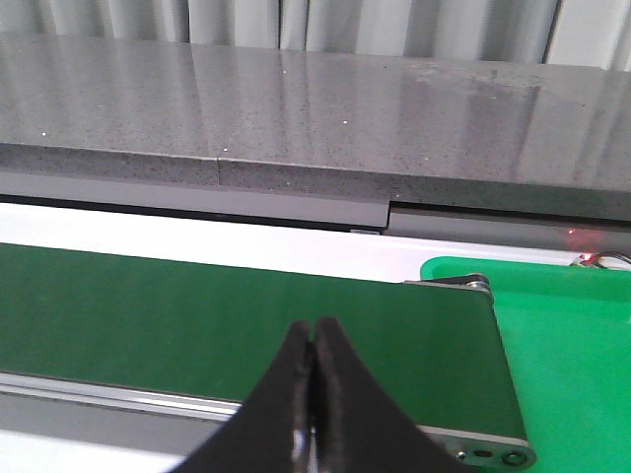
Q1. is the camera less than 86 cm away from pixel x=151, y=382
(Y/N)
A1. Y

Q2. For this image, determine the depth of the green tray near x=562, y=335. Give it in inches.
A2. about 19.2 in

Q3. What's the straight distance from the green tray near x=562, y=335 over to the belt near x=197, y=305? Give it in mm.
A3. about 357 mm

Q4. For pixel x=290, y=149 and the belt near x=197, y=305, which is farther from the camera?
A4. pixel x=290, y=149

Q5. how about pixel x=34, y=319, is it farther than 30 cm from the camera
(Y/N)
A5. Y

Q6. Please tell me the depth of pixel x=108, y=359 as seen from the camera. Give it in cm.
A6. about 36.3 cm

